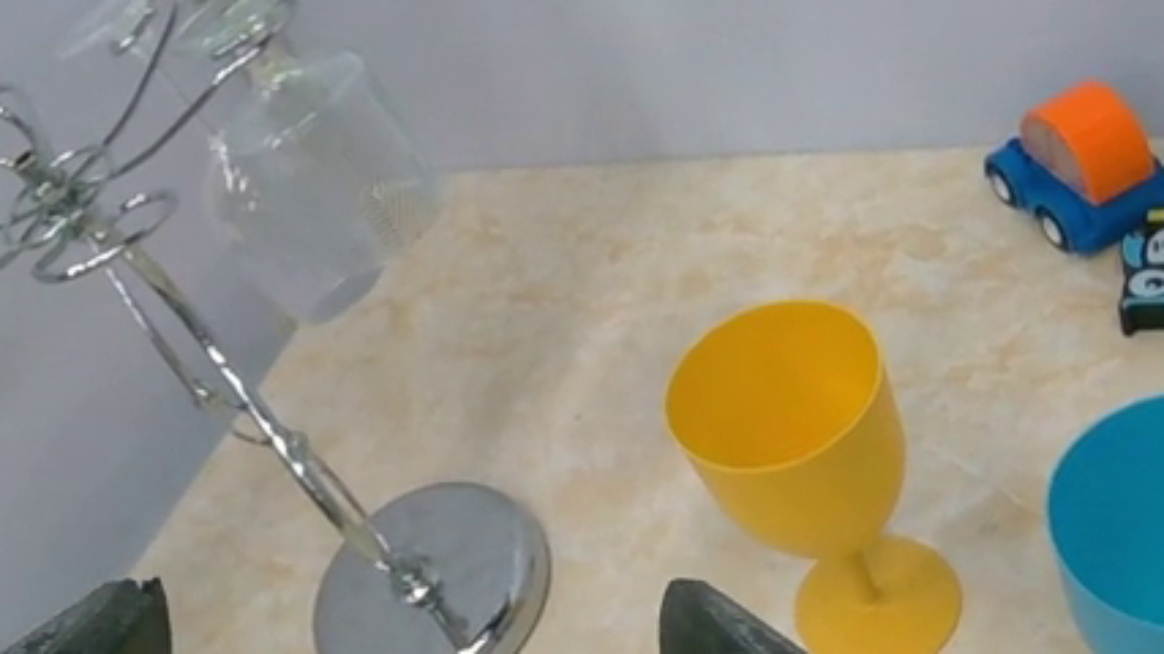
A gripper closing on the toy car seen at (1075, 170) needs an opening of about 2.8 inches.
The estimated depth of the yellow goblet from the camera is 19.1 inches.
